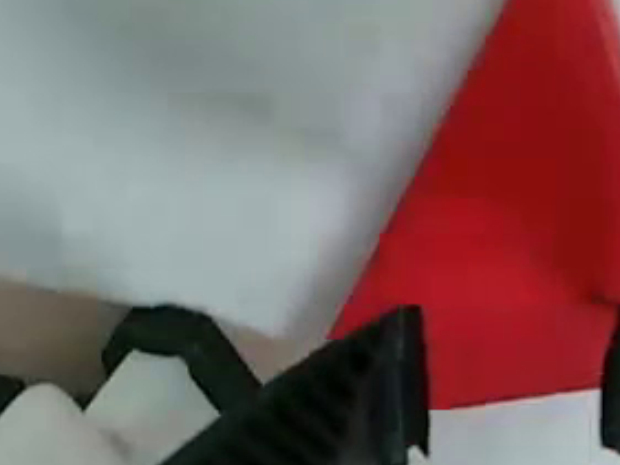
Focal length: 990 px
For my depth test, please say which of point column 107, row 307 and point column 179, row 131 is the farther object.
Point column 107, row 307.
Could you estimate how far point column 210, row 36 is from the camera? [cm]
13.9 cm.
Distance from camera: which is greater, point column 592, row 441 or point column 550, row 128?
Point column 592, row 441.
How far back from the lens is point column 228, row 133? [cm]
14.7 cm.
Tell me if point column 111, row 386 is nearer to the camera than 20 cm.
Yes.
